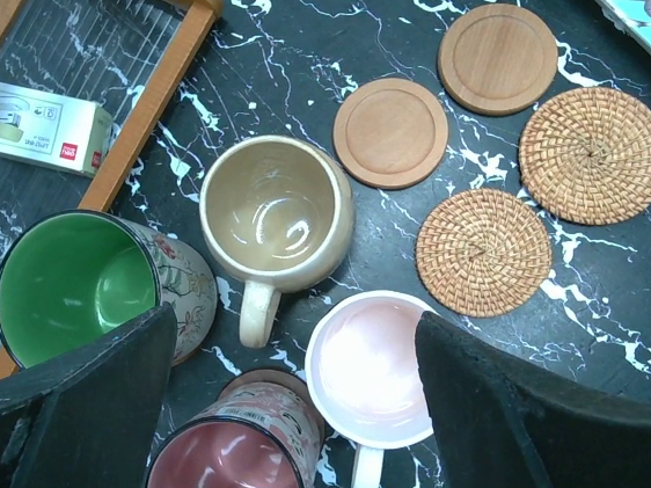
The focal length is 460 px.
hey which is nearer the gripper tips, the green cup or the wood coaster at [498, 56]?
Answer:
the green cup
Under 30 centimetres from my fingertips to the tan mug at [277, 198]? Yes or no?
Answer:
yes
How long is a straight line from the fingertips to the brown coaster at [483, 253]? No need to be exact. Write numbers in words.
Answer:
twenty-four centimetres
